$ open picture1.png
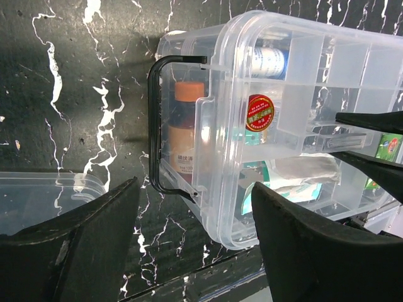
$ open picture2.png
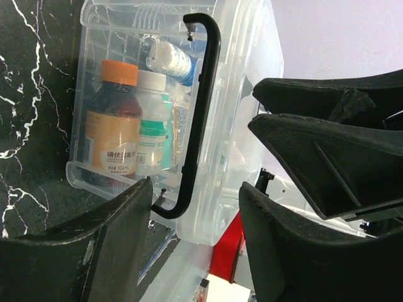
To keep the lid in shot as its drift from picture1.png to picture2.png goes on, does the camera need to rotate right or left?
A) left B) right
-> A
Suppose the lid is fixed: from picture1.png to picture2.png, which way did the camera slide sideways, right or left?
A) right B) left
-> A
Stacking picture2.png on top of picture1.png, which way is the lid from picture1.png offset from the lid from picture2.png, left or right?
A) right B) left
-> A
